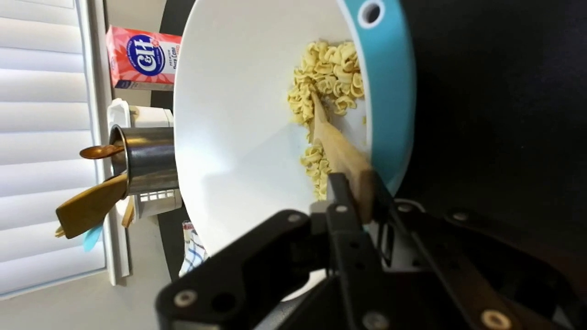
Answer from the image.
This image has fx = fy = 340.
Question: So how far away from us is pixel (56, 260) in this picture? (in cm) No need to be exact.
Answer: 91cm

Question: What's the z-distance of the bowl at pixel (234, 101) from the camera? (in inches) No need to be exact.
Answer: 16in

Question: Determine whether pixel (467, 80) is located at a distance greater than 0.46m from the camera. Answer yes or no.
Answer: no

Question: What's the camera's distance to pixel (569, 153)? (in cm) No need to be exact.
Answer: 24cm

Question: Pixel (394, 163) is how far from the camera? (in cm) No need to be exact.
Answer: 18cm

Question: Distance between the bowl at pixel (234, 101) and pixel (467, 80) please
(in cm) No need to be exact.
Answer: 25cm

